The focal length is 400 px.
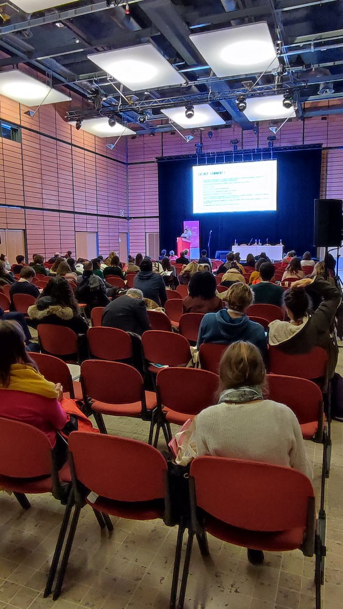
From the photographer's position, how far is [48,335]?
386 centimetres

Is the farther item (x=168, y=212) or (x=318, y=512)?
(x=168, y=212)

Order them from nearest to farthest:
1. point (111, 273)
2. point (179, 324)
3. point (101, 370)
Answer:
1. point (101, 370)
2. point (179, 324)
3. point (111, 273)

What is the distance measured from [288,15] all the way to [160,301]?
7774 millimetres

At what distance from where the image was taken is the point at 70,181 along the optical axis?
15133 millimetres

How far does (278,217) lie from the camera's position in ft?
53.5

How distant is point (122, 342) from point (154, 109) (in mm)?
14046

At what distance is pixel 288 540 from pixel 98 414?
1.71 meters

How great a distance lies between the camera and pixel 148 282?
221 inches

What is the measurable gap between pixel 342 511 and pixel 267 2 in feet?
30.6

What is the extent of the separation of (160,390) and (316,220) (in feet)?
14.3

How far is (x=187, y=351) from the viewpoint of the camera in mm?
3338

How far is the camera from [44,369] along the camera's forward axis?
9.13ft

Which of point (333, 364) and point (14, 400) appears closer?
point (14, 400)

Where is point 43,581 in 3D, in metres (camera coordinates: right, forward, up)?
(-0.61, 1.89, -1.32)

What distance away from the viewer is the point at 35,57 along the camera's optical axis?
32.1 ft

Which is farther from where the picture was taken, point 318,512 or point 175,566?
point 318,512

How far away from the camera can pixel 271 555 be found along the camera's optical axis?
2.04m

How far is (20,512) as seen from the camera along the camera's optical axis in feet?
7.88

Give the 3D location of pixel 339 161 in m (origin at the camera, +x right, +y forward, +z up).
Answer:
(6.66, 15.77, 5.70)

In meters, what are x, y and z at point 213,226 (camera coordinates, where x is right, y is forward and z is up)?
(1.83, 17.34, 3.43)

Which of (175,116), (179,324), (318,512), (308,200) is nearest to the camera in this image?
(318,512)

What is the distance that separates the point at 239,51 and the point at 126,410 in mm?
7896
